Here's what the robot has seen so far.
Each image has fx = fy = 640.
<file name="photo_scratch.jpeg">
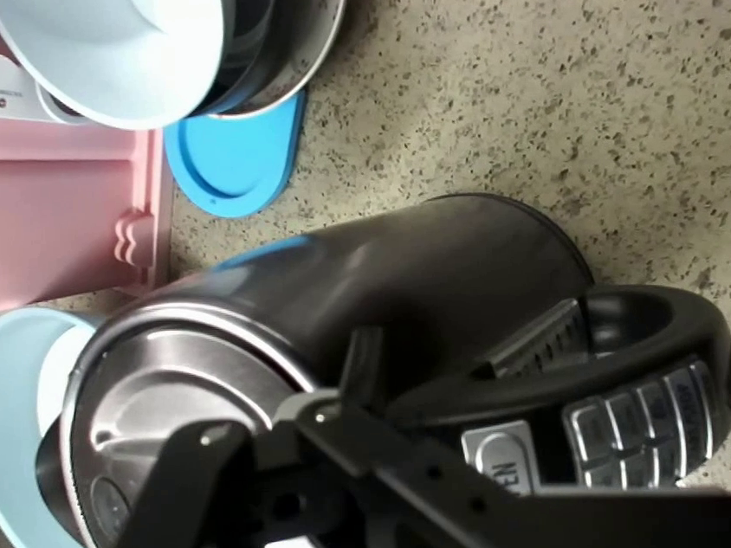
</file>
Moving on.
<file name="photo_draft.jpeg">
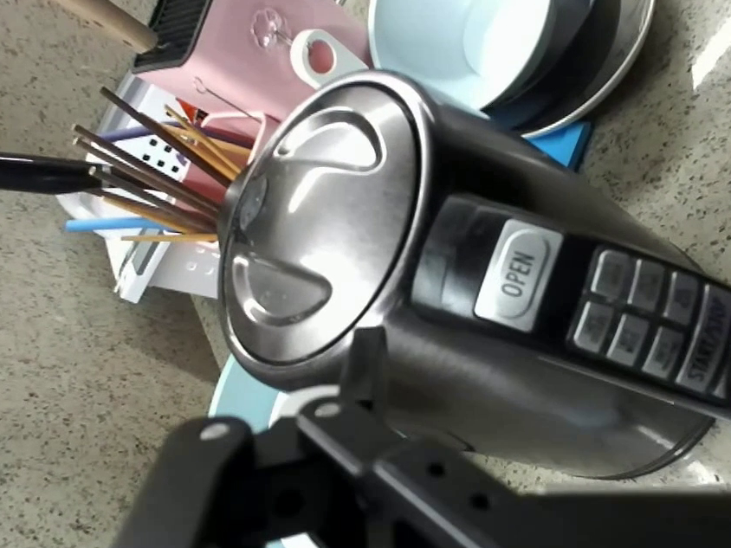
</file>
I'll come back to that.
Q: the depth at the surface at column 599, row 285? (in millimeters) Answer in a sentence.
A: It's 168 millimeters away.
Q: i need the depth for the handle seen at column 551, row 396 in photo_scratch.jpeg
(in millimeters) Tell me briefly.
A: Depth: 150 millimeters.
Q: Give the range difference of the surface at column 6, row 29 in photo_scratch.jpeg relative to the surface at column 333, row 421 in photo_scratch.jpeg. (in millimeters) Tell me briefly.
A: 269 millimeters behind.
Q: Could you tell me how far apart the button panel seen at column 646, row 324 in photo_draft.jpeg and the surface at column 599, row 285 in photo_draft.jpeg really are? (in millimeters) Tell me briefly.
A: Just about 17 millimeters.
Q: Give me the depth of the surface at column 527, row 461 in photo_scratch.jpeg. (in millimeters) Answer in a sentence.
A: The surface at column 527, row 461 in photo_scratch.jpeg sits about 146 millimeters away.
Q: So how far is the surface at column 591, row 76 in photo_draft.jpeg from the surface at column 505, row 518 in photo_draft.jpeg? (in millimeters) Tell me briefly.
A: roughly 406 millimeters
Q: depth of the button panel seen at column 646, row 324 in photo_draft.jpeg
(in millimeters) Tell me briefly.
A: Somewhere near 167 millimeters.
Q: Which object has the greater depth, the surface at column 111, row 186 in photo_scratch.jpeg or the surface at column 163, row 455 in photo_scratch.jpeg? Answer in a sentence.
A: It would be the surface at column 111, row 186 in photo_scratch.jpeg.
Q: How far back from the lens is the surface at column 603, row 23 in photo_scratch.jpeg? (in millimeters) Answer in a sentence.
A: It's roughly 332 millimeters from the lens.
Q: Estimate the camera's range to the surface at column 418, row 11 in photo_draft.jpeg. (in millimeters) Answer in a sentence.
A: The depth is 476 millimeters.
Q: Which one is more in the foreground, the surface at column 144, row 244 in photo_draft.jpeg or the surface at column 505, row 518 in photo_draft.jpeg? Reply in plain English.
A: The surface at column 505, row 518 in photo_draft.jpeg, by the look of it.
